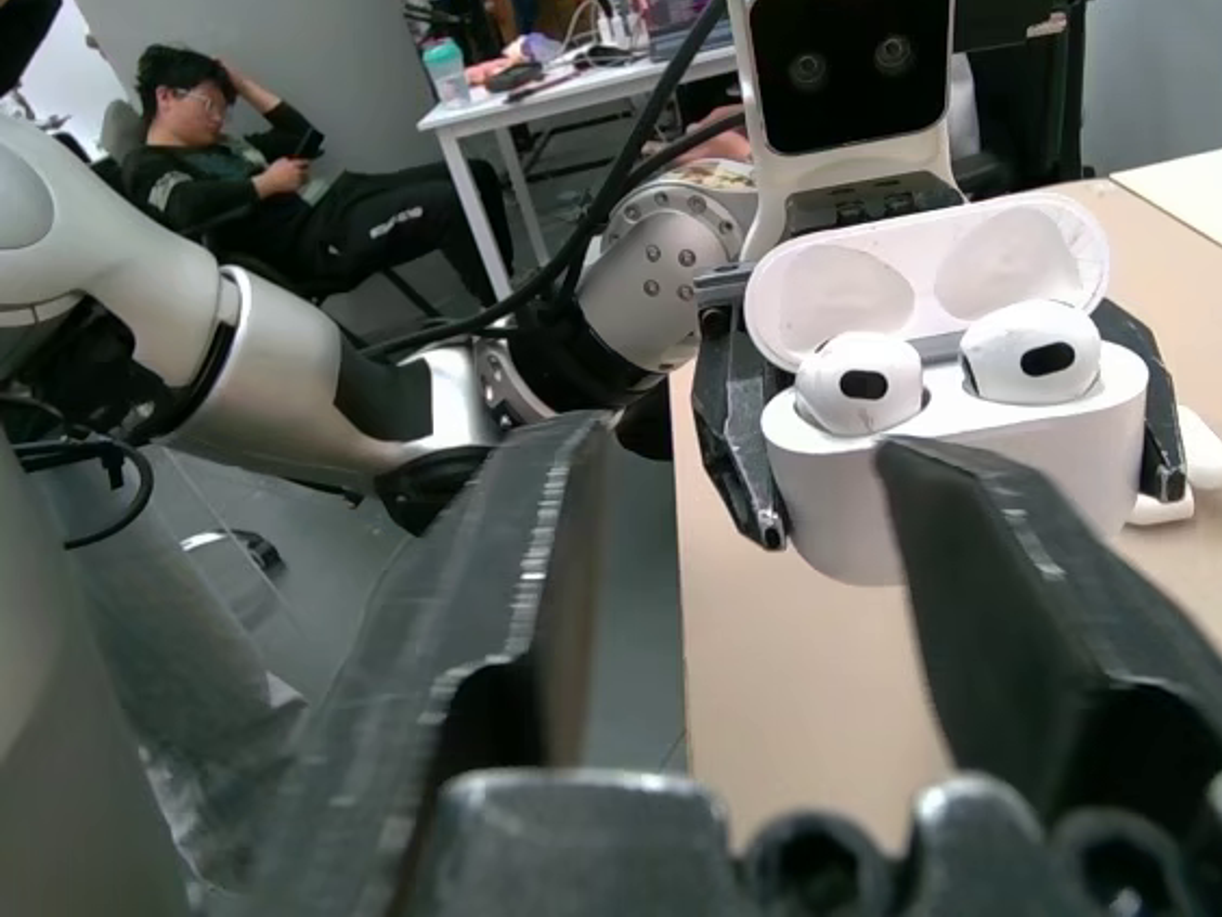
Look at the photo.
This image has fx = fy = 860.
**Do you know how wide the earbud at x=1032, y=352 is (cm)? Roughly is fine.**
2 centimetres

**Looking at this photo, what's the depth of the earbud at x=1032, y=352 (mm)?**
115 millimetres

